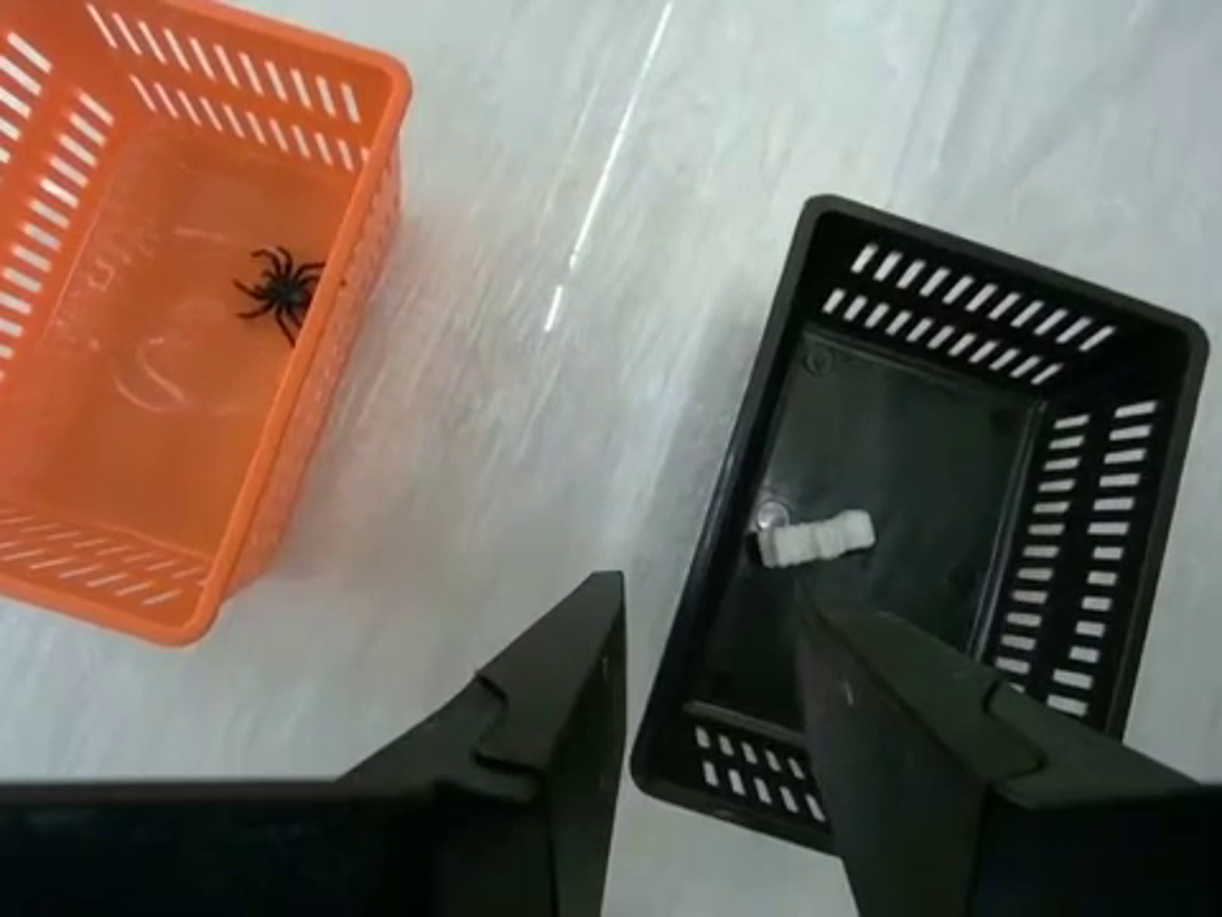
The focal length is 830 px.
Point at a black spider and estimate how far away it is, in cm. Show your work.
Position in the image: (281, 284)
Endpoints: (263, 316), (290, 253)
Span in pixels = √((290 - 263)² + (316 - 253)²) = 69 px
Actual span ≈ 2.1 cm
Distance = focal length × actual span / span in pixels = 830 × 2.1 / 69 = 25.3 cm
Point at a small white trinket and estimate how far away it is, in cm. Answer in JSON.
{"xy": [810, 538], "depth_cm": 23.1}
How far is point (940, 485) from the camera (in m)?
0.25
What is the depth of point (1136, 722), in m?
0.25
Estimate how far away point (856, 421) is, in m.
0.25
